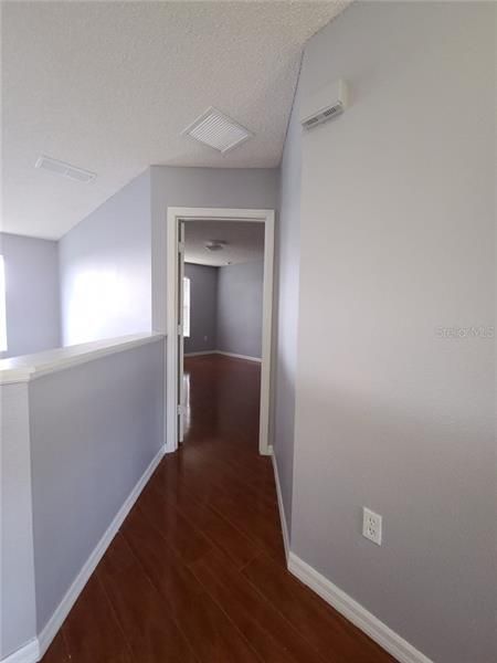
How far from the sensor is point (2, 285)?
3797 mm

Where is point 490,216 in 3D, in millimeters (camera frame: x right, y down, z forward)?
(681, -324, 729)

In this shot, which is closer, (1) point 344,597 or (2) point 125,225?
(1) point 344,597

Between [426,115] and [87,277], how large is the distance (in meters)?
3.53

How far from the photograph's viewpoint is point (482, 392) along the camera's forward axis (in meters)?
0.76

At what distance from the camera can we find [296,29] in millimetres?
1109

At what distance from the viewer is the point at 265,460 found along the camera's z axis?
2242 millimetres

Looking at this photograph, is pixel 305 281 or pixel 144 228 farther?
pixel 144 228

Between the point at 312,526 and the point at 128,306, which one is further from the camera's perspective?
the point at 128,306

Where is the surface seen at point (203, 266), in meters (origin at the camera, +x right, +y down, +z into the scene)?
(-1.24, -1.79, 7.17)

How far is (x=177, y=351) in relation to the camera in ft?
7.48

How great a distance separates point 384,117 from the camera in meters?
0.92

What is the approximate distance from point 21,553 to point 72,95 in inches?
85.9

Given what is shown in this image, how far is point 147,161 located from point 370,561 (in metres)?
2.83

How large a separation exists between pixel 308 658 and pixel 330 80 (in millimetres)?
2215

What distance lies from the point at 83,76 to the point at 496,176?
6.22 feet

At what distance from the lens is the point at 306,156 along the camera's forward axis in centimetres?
117

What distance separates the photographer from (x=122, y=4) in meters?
1.04

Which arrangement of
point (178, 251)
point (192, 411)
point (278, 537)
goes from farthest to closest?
point (192, 411) > point (178, 251) > point (278, 537)

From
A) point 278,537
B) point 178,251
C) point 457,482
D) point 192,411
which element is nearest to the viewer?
point 457,482

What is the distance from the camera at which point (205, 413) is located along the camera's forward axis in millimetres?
3232

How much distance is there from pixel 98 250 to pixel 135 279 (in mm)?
993

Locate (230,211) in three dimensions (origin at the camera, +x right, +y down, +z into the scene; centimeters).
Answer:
(-15, -100, 216)
